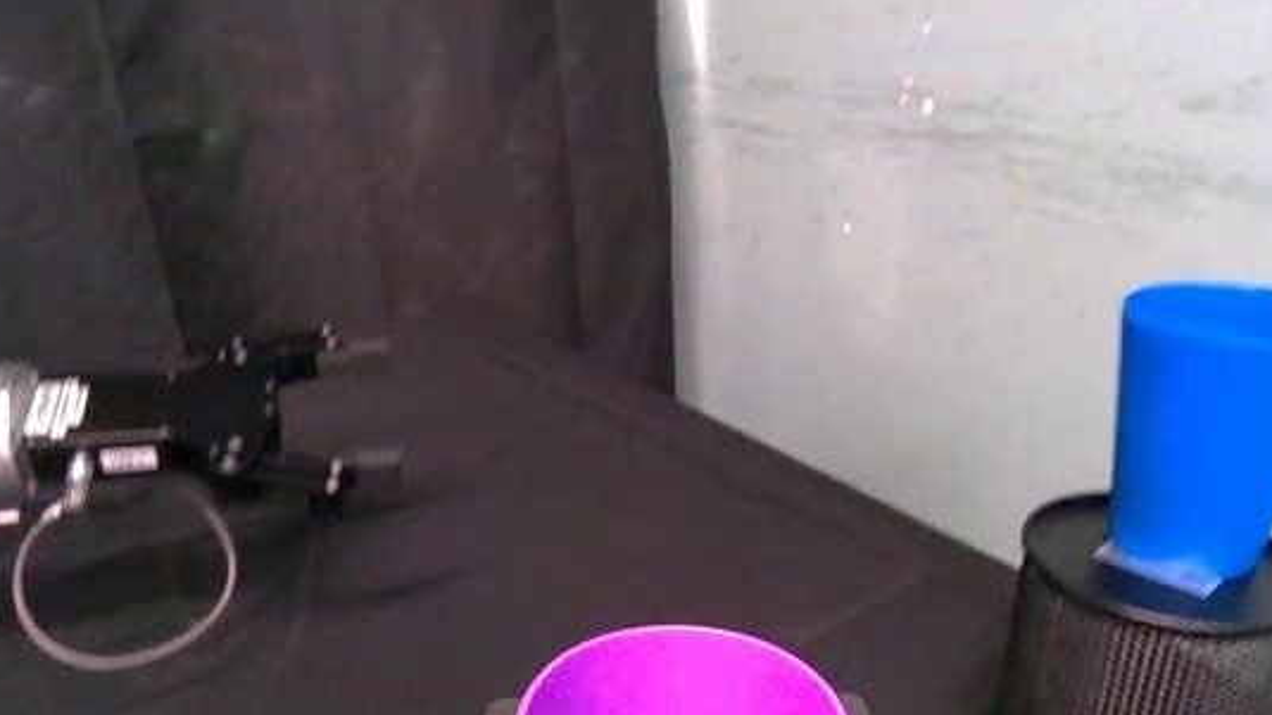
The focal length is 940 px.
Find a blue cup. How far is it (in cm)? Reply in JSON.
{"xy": [1235, 371], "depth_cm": 25.7}
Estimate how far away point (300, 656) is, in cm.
42.6
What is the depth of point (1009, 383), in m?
0.760
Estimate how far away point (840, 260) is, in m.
0.892
